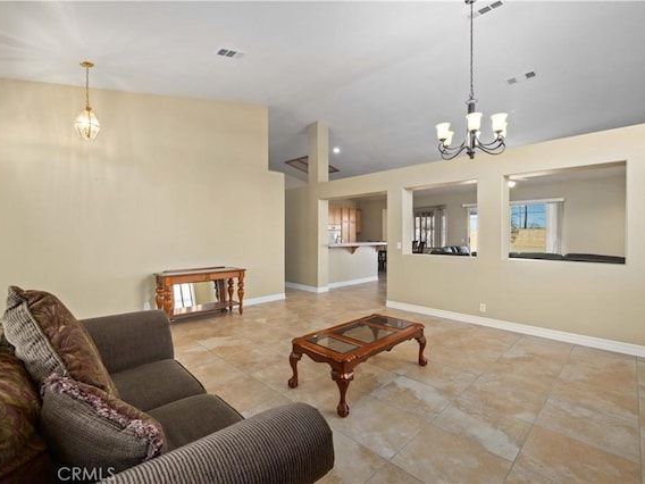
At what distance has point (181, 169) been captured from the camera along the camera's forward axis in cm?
480

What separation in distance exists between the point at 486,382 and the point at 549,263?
6.42 ft

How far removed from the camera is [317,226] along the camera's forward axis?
261 inches

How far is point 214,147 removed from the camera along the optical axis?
511 cm

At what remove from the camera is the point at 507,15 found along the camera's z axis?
3324 millimetres

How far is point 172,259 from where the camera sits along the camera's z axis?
4.73 m

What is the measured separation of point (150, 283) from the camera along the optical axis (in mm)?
4538

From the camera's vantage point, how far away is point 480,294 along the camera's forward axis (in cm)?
436

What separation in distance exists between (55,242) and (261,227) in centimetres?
290

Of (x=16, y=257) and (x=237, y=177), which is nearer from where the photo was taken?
(x=16, y=257)

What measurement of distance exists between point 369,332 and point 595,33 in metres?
4.07

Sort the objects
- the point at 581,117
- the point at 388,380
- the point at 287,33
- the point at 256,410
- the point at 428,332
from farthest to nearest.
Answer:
1. the point at 581,117
2. the point at 428,332
3. the point at 287,33
4. the point at 388,380
5. the point at 256,410

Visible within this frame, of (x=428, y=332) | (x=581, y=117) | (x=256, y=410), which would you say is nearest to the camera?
(x=256, y=410)

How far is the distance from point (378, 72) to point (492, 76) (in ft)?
5.07

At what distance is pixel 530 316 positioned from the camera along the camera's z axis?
3943 millimetres

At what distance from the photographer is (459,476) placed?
5.44 feet

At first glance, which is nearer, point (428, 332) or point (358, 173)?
point (428, 332)

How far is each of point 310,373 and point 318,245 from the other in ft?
12.9

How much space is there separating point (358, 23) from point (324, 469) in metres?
3.69

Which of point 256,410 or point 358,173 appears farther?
point 358,173

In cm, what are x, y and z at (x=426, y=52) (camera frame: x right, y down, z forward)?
(131, -239, 405)

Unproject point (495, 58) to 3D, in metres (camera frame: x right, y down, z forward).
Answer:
(2.17, -2.31, 4.05)

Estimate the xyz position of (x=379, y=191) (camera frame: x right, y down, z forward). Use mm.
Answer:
(977, -864, 5469)
